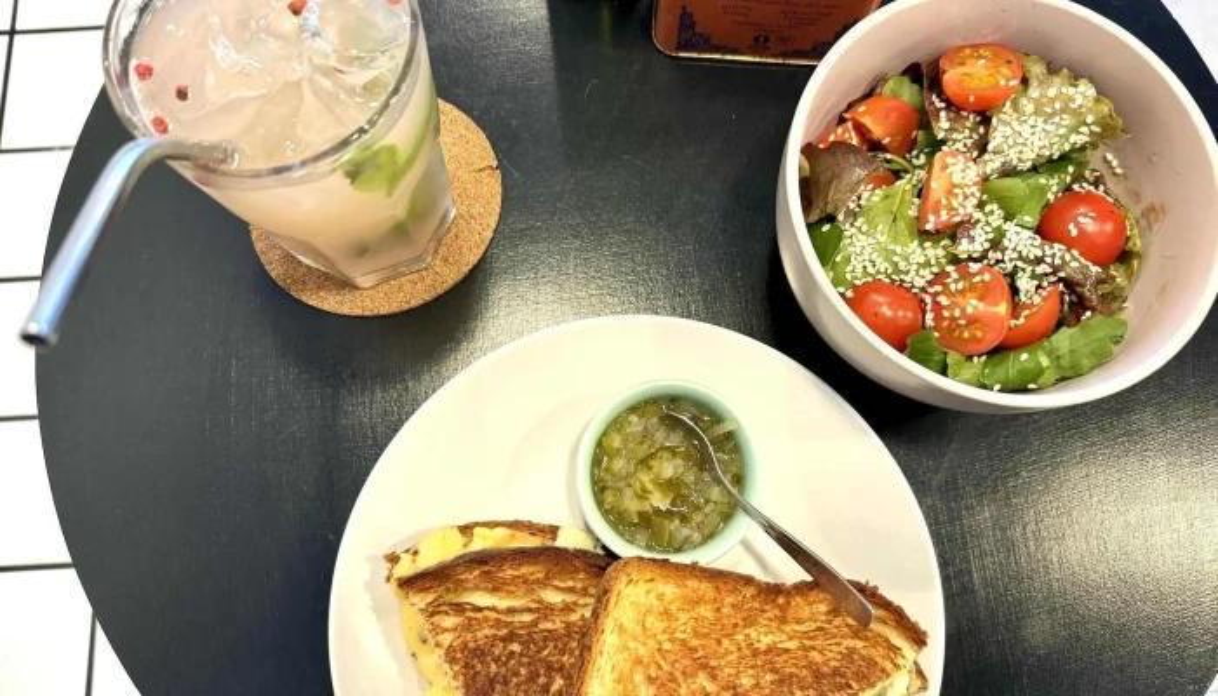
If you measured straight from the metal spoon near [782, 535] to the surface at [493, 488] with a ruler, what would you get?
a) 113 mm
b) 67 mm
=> a
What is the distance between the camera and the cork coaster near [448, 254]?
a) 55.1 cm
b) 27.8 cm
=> a
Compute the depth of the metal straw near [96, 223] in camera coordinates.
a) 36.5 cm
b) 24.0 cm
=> a
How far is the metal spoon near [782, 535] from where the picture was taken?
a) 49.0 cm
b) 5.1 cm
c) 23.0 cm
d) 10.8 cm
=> a
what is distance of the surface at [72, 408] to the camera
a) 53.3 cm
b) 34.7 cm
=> a
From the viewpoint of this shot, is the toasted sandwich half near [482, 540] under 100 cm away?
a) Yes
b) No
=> a
